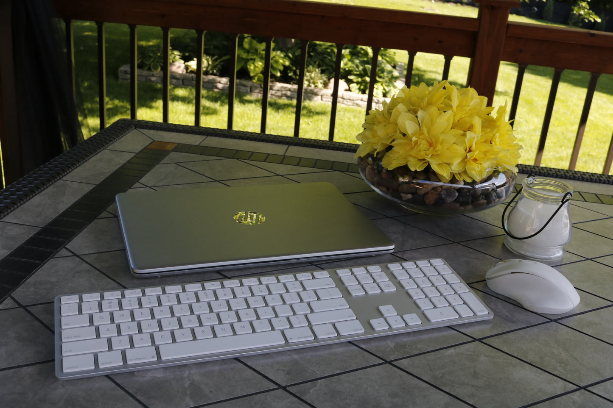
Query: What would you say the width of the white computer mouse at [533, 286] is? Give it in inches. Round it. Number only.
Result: 2
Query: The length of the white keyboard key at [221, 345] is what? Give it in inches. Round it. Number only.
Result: 5
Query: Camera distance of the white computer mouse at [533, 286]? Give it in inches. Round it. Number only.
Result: 34
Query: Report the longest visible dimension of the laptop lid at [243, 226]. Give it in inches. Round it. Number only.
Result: 11
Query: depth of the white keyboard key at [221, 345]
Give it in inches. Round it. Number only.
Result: 30
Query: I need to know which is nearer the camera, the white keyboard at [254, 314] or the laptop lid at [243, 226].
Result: white keyboard
